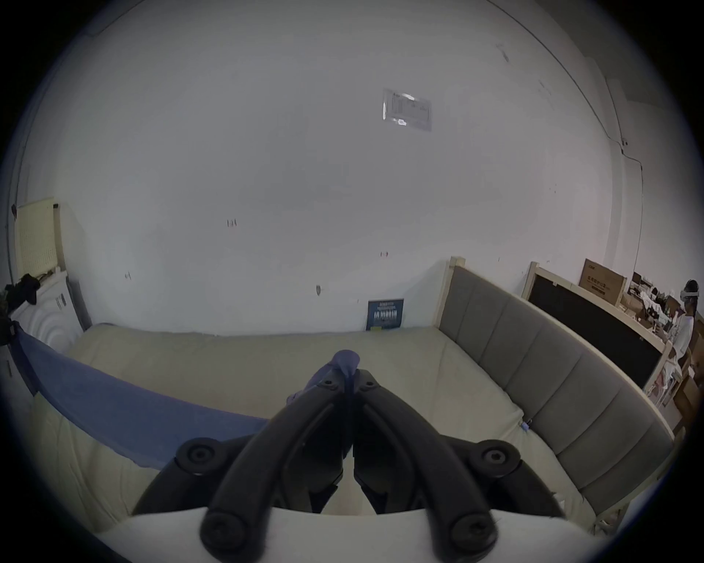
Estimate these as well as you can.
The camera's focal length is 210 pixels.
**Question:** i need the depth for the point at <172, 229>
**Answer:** 600 mm

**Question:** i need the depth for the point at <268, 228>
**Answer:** 706 mm

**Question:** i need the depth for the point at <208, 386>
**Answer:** 474 mm

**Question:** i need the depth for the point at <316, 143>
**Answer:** 631 mm

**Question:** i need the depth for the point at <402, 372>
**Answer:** 636 mm

